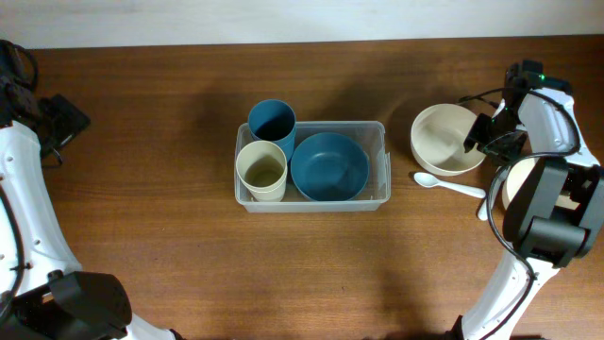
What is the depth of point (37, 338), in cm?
42.6
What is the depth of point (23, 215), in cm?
42.6
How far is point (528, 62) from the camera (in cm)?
77.0
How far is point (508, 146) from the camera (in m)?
0.83
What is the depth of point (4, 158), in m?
0.44
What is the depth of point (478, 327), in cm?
65.5
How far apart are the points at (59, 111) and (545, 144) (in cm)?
69.8
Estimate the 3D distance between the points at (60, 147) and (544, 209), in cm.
68.0
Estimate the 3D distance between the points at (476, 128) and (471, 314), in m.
0.36
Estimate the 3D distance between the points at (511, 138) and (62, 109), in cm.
76.6
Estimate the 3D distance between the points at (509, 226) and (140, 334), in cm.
51.5
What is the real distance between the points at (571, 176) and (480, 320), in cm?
25.4
